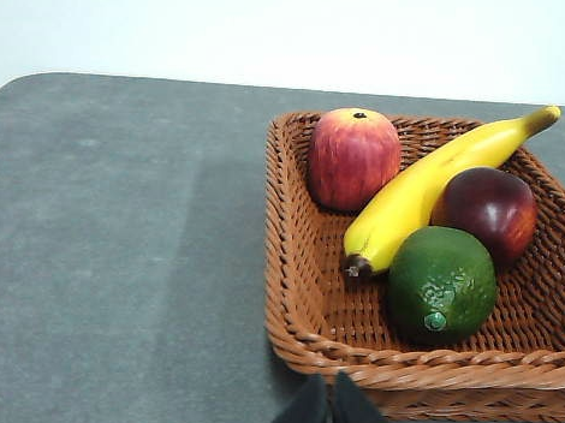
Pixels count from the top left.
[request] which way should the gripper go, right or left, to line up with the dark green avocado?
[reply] right
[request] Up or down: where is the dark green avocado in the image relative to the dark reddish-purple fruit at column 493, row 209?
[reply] down
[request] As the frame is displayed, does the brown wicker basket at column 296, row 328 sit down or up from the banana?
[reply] down
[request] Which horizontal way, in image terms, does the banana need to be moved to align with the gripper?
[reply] left
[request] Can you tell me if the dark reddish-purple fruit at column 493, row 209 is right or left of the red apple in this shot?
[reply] right
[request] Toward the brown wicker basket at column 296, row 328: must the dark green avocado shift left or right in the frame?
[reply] left
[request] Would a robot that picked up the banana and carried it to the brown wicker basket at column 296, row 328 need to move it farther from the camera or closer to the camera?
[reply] closer
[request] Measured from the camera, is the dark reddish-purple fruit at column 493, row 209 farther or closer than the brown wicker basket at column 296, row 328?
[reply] farther
